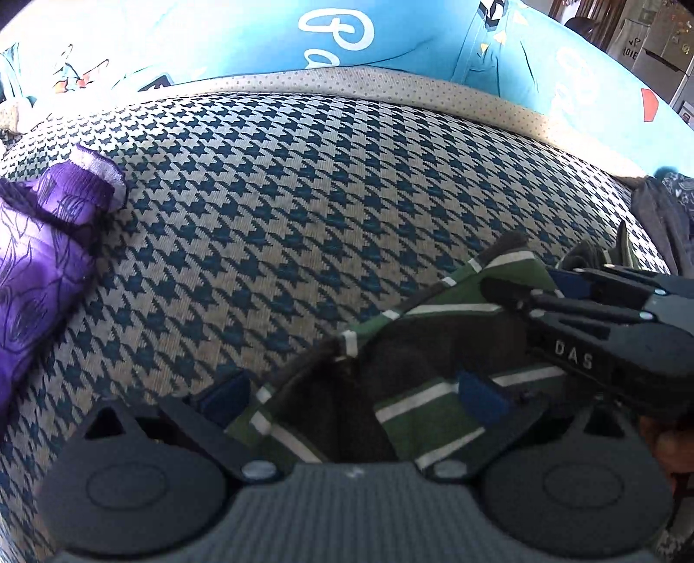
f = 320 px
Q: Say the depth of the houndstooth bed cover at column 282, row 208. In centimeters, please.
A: 21.1
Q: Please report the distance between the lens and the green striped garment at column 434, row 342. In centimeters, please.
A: 16.4
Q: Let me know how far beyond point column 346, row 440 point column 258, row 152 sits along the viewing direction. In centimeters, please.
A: 9.9
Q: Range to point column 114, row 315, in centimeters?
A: 15.5
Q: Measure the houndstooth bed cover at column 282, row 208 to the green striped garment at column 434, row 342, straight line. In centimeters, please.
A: 13.2
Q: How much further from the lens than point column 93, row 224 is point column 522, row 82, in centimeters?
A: 13.7
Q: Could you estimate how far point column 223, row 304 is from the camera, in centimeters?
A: 17.2
